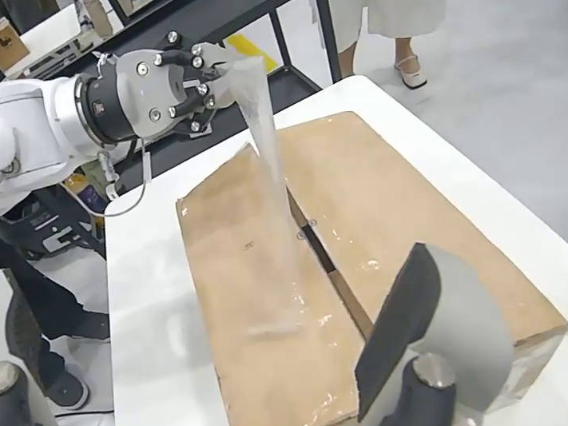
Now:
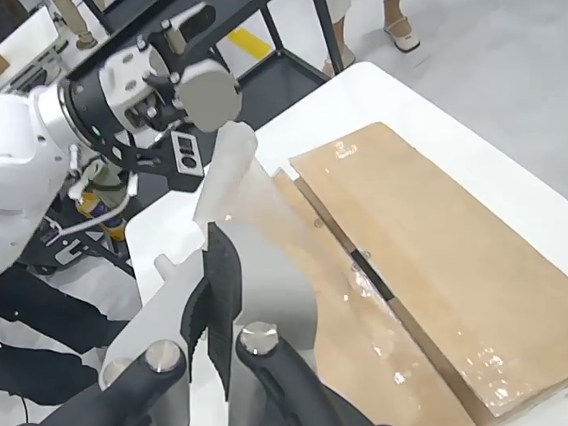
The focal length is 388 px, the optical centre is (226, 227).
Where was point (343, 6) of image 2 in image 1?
[351, 34]
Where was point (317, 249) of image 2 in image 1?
[268, 218]
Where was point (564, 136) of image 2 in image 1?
[557, 183]
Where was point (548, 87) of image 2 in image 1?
[547, 135]
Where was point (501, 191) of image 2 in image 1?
[471, 201]
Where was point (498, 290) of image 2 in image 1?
hidden
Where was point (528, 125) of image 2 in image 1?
[523, 169]
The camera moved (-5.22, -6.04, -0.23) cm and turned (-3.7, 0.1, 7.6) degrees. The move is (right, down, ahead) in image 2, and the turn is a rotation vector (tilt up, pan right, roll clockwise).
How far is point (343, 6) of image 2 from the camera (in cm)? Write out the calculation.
In image 1: (351, 34)
Lens distortion: too large to triangulate
Depth ≈ 129.6 cm
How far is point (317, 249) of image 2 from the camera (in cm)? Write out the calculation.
In image 1: (268, 218)
Lens distortion: small
Corrected for the turn = (268, 218) rotated by (3.7, -0.1, -7.6) degrees = (264, 187)
Shift in y = 187 - 249 = -62 px
Pixels from centre = 187 - 227 = -40 px
Depth = (focal length * move down - pixels from centre * move ahead) / shift = (388 * (-6.04) - (-40) * (-0.23)) / (-62) = (-2343.52 - 9.2) / (-62) = -2352.72 / (-62) = 37.9 cm
